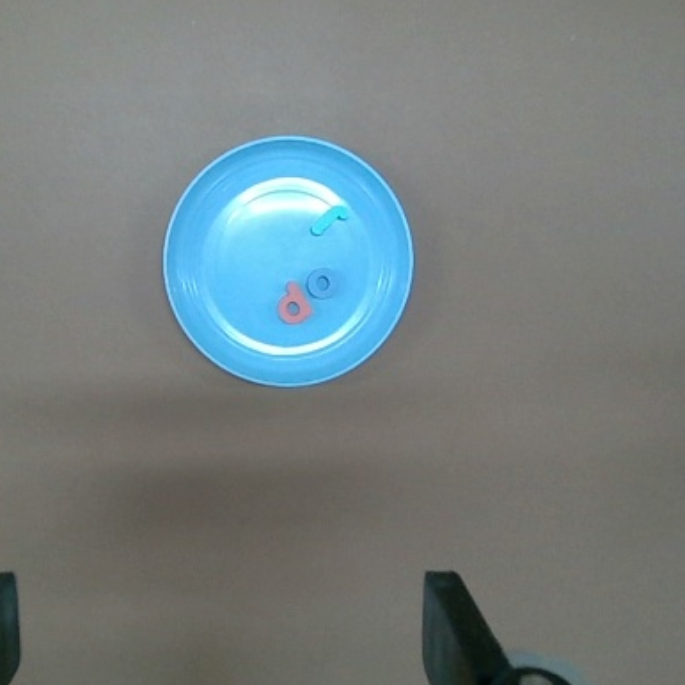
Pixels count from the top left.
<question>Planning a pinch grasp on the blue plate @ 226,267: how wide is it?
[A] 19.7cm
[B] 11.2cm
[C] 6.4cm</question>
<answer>[A]</answer>
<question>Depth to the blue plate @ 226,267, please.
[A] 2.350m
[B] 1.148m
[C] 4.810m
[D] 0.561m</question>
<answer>[D]</answer>
